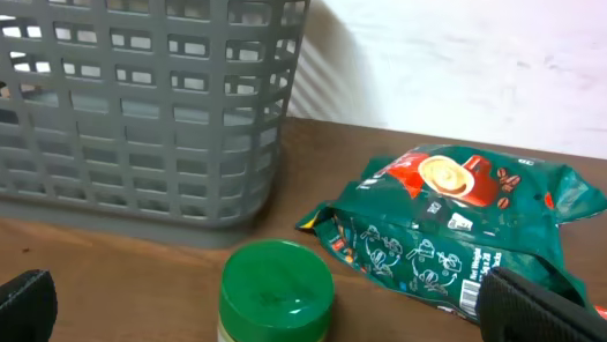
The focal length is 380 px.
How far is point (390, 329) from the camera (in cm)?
28.8
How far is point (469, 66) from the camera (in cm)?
54.8
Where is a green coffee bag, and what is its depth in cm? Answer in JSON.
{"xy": [456, 231], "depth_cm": 28.2}
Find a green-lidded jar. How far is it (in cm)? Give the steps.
Position in the image: (276, 305)
Opposite edges: (218, 305), (331, 311)
Span in the image = √((331 − 218)² + (311 − 305)²) = 113 px
Real span ≈ 6.2 cm
Distance from the camera = focal length × real span ÷ span in the image = 380 × 6.2 ÷ 113 = 20.8 cm
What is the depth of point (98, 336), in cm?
26.2
